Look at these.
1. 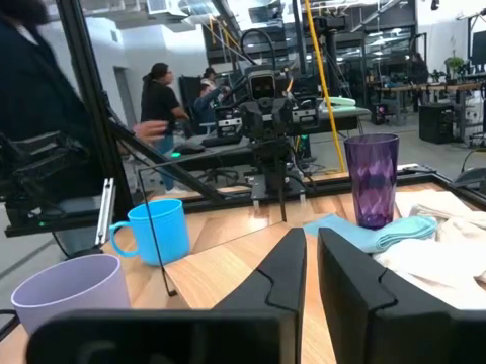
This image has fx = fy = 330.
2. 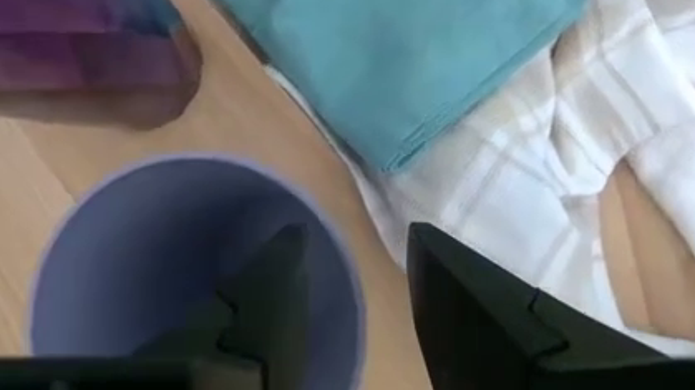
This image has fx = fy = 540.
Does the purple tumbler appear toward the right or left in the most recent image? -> left
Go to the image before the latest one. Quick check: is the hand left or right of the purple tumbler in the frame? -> left
